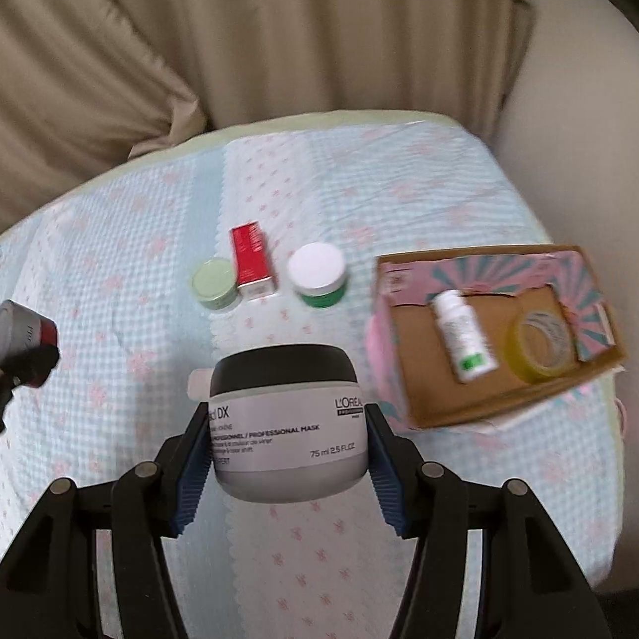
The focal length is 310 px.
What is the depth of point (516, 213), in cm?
39.6
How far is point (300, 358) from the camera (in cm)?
9.7
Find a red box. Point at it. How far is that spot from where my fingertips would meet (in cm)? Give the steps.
Where the fingertips would meet: pixel (289, 418), depth: about 12.9 cm
Red box: pixel (254, 272), depth: about 39.0 cm
Forward = object depth - fingertip depth = 39.0 - 12.9 = 26.1 cm
Right of the fingertips: about -4.3 cm
Down from the fingertips: about -11.8 cm
Straight-line distance = sqrt(forward^2 + right^2 + down^2) = sqrt(26.1^2 + (-4.3)^2 + (-11.8)^2) = 29.0 cm
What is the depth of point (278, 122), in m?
0.61
